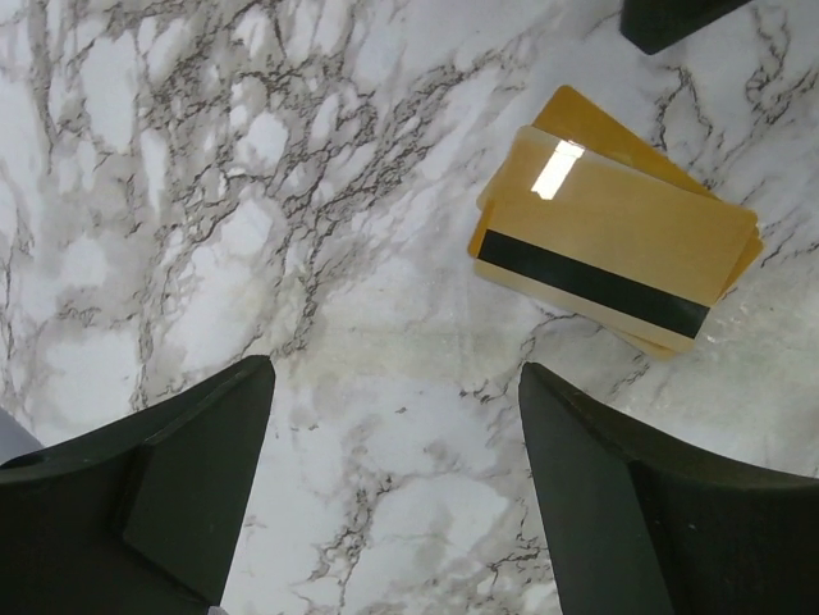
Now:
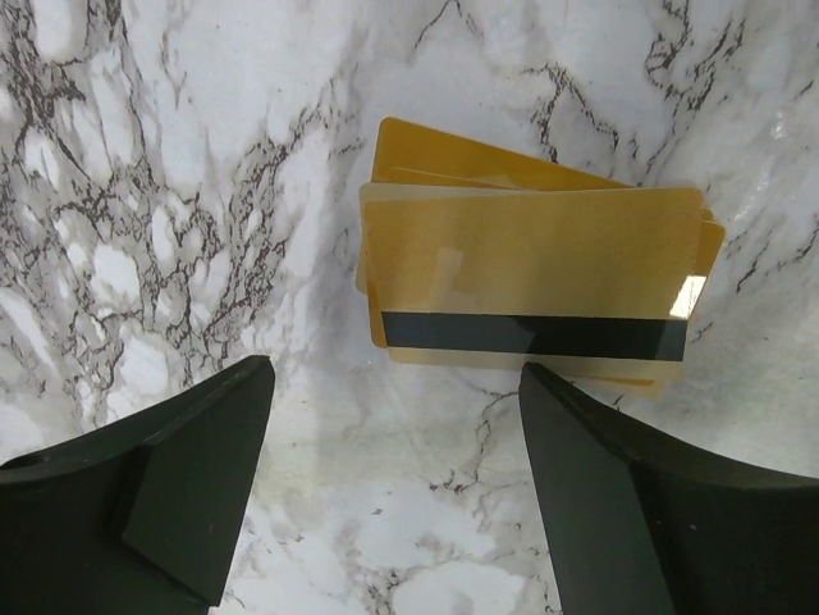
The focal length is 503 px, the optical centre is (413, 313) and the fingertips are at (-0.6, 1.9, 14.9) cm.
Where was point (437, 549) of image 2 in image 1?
[441, 458]
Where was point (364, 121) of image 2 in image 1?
[532, 71]
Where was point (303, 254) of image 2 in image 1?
[440, 161]
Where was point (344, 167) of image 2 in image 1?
[503, 101]
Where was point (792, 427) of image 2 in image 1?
[771, 389]
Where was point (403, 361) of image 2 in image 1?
[483, 274]
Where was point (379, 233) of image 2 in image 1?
[518, 167]
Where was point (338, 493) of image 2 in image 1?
[373, 386]
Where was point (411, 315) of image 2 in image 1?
[509, 239]
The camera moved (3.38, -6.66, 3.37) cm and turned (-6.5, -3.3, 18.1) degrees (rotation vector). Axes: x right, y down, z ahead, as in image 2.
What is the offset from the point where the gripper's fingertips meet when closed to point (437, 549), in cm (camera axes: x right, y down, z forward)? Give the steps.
In image 1: (441, 458)
Lens distortion: small
Without the rotation = (441, 458) rotated by (6.5, 3.3, -18.1) degrees = (503, 380)
Disparity in y = 380 - 549 = -169 px
Pixels from centre = 380 - 313 = 67 px
Depth = (focal length * move down - pixels from centre * move ahead) / disparity = (503 * (-6.66) - 67 * 3.37) / (-169) = (-3349.98 - 225.79) / (-169) = -3575.77 / (-169) = 21.2 cm
Right of the camera = (x - centre x) * depth / focal length = (437 - 413) * 21.2 / 503 = 1.0 cm
Down from the camera = (y - centre y) * depth / focal length = (549 - 313) * 21.2 / 503 = 9.9 cm
From the fingertips = (right, down, depth) - fingertips = (1.0, 9.9, 21.2) - (-0.6, 1.9, 14.9) = (1.6, 8.0, 6.3) cm
Would the fingertips close on that exact spot? no
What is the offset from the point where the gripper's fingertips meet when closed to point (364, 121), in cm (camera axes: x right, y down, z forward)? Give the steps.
In image 1: (532, 71)
Lens distortion: small
Without the rotation = (532, 71) rotated by (6.5, 3.3, -18.1) degrees = (474, -39)
Disparity in y = -39 - 121 = -160 px
Pixels from centre = -39 - 313 = -352 px
Depth = (focal length * move down - pixels from centre * move ahead) / disparity = (503 * (-6.66) - (-352) * 3.37) / (-160) = (-3349.98 - (-1186.24)) / (-160) = -2163.74 / (-160) = 13.5 cm
Right of the camera = (x - centre x) * depth / focal length = (364 - 413) * 13.5 / 503 = -1.3 cm
Down from the camera = (y - centre y) * depth / focal length = (121 - 313) * 13.5 / 503 = -5.2 cm
From the fingertips = (right, down, depth) - fingertips = (-1.3, -5.2, 13.5) - (-0.6, 1.9, 14.9) = (-0.7, -7.1, -1.4) cm
Would the fingertips close on that exact spot? no
